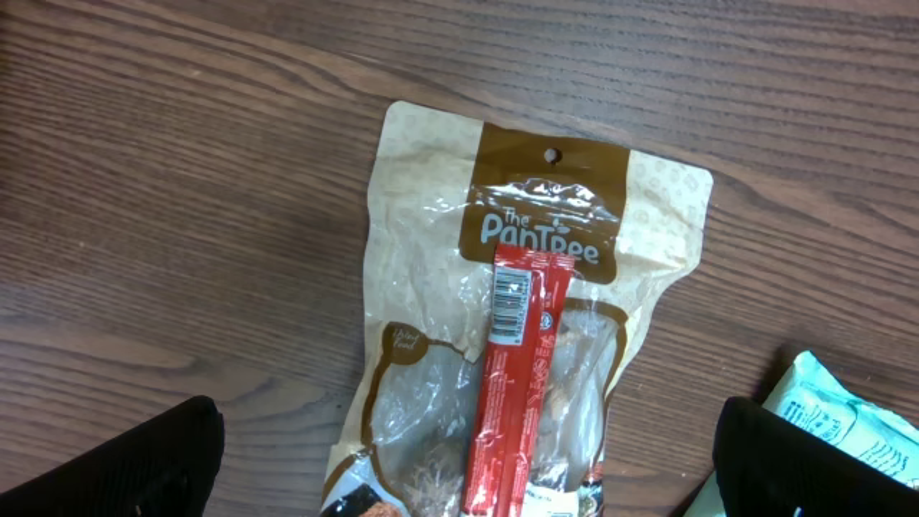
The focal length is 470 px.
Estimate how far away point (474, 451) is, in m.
0.208
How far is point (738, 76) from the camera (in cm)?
21.0
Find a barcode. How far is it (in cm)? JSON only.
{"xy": [511, 279], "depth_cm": 19.6}
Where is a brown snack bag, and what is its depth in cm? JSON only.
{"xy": [480, 184], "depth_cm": 20.2}
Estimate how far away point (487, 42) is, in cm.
20.8
